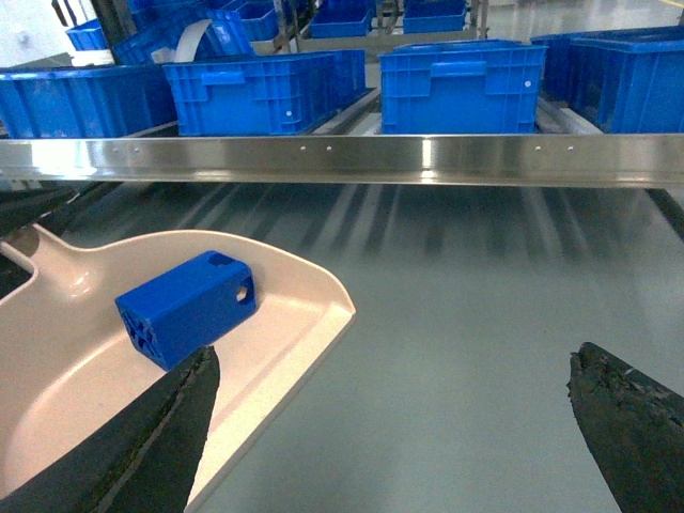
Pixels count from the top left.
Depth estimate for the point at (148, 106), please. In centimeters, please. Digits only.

108.1

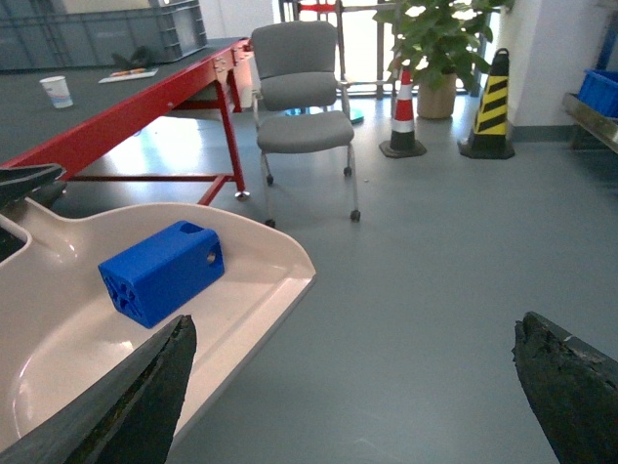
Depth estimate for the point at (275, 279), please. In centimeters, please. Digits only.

33.1

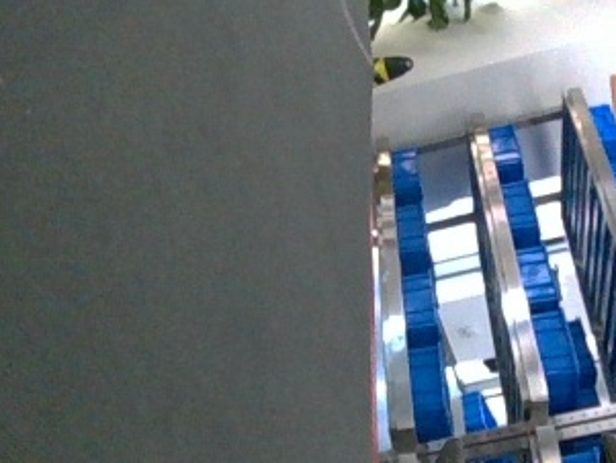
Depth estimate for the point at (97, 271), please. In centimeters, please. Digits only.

37.0

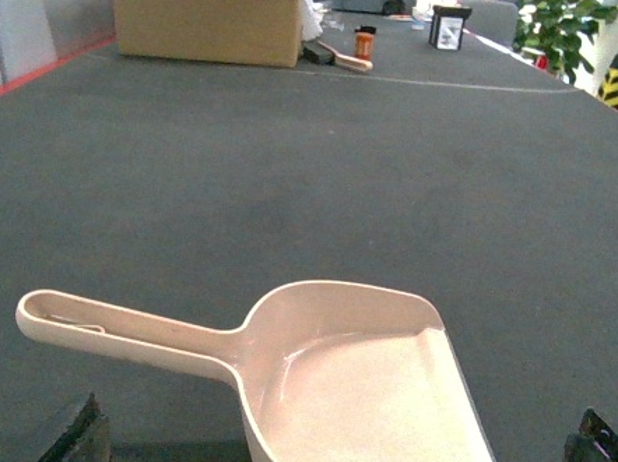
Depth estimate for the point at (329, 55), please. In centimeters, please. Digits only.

158.8

